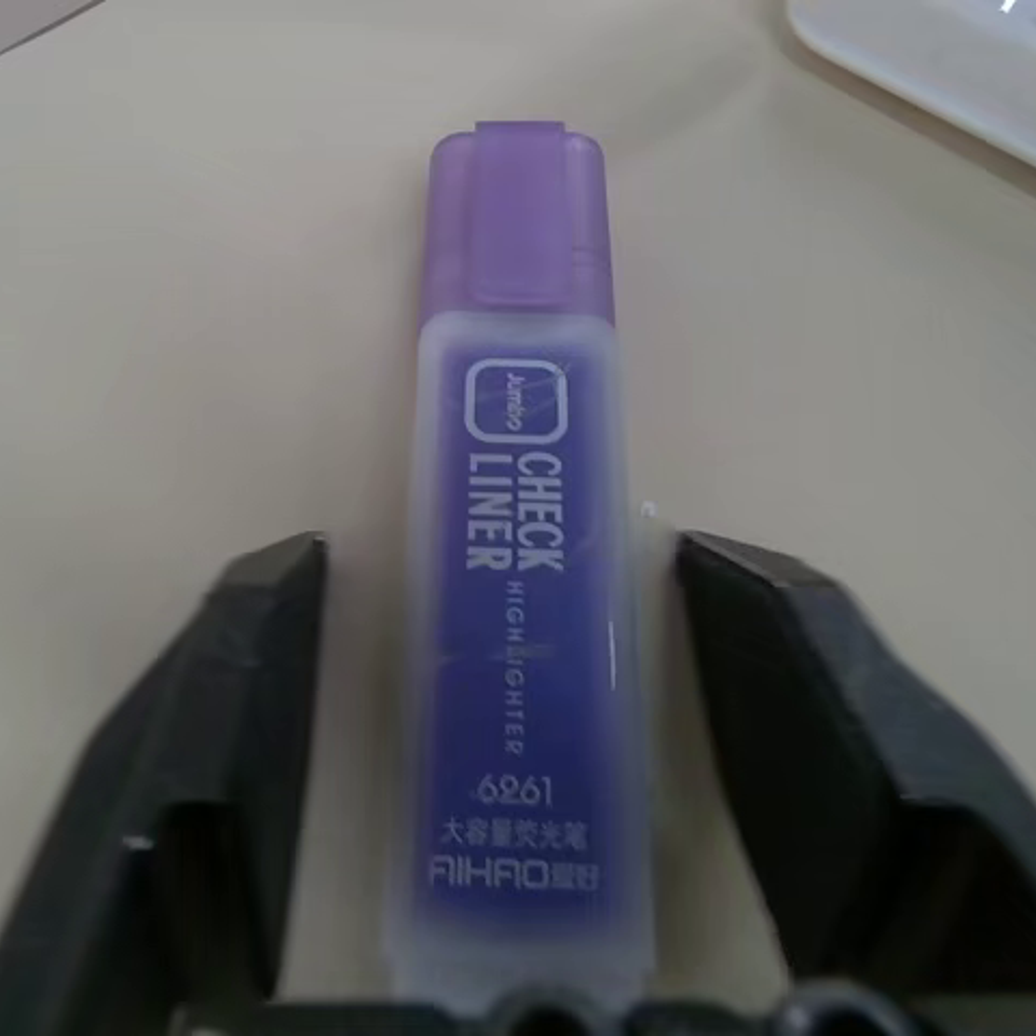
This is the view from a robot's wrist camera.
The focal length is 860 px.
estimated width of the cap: 2.5 centimetres
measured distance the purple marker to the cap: 6.3 centimetres
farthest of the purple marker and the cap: the cap
